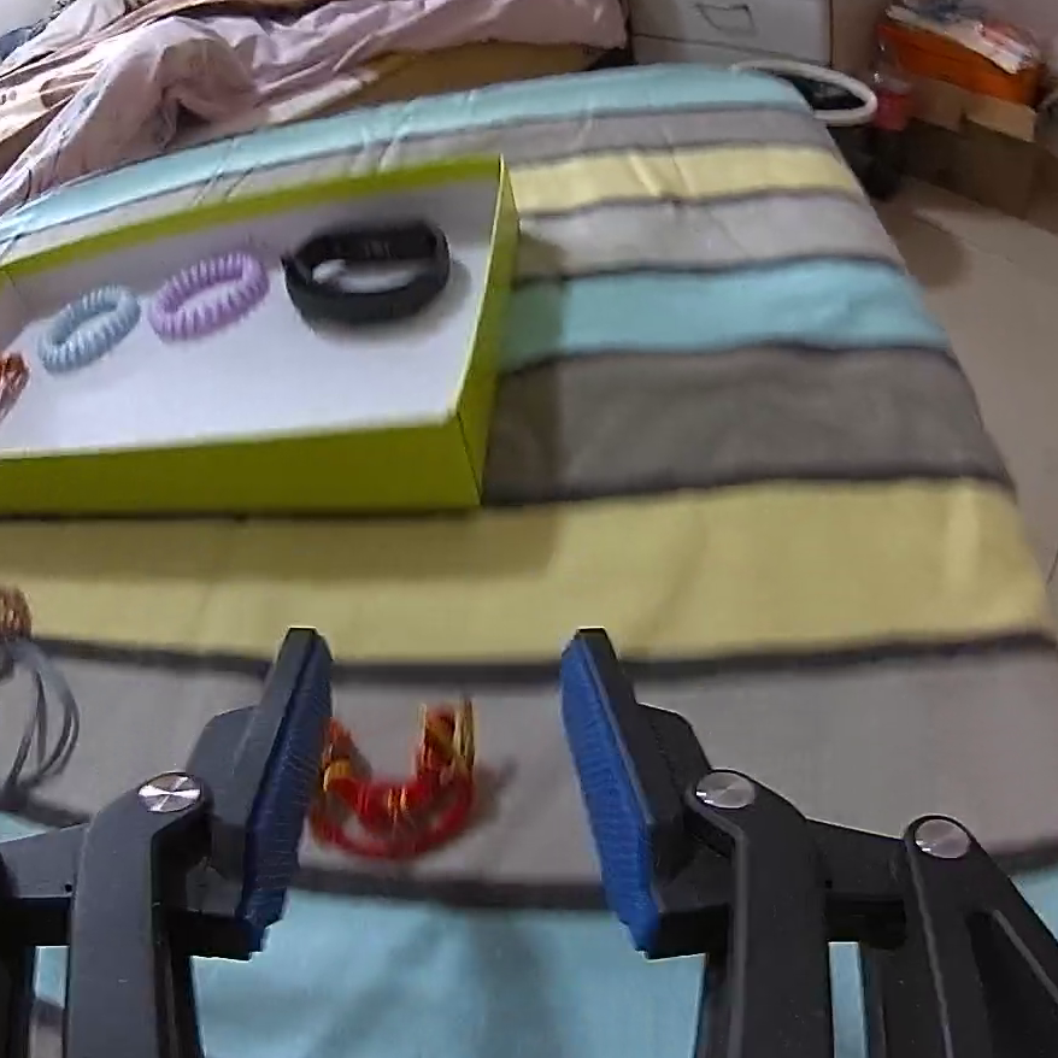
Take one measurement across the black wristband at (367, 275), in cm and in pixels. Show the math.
Actual size ~ 6.2 cm
Endpoints: (285, 284), (451, 266)
Size in pixels = sqrt((451 - 285)**2 + (284 - 266)**2) = 167 px
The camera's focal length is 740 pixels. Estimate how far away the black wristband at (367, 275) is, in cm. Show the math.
Distance = focal length * actual size / size in pixels = 740 * 6.2 / 167 = 27.5 cm
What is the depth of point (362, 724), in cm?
16.3
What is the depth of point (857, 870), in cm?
6.6
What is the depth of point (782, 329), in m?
0.214
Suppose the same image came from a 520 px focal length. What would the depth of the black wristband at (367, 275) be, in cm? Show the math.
Distance = focal length * actual size / size in pixels = 520 * 6.2 / 167 = 19.3 cm
